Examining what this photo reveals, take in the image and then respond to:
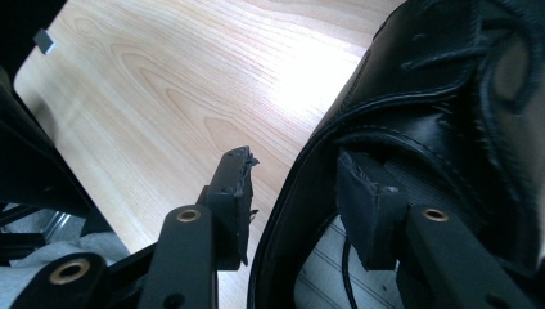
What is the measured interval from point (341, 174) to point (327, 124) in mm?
18

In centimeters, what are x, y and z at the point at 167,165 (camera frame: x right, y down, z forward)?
(-9.0, 1.0, 24.1)

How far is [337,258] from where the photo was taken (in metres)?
0.171

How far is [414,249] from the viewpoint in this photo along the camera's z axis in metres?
0.064

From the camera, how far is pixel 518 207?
0.073 metres

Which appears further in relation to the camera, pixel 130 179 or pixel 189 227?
pixel 130 179

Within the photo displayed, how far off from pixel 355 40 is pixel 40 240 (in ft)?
5.030

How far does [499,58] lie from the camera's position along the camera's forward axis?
0.090 meters

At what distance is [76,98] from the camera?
317mm

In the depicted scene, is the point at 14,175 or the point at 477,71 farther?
the point at 14,175

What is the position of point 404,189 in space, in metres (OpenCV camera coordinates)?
(0.034, 0.009, 0.072)

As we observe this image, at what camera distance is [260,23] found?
0.792 ft

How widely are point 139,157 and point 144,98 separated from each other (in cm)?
6.0

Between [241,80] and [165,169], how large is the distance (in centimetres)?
10.0

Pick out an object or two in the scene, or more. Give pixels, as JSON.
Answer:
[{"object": "stitched collar wall", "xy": [309, 187]}]

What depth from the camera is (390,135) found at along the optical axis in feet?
0.258

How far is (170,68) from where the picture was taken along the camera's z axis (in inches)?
10.63

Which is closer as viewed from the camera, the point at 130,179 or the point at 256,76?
the point at 256,76
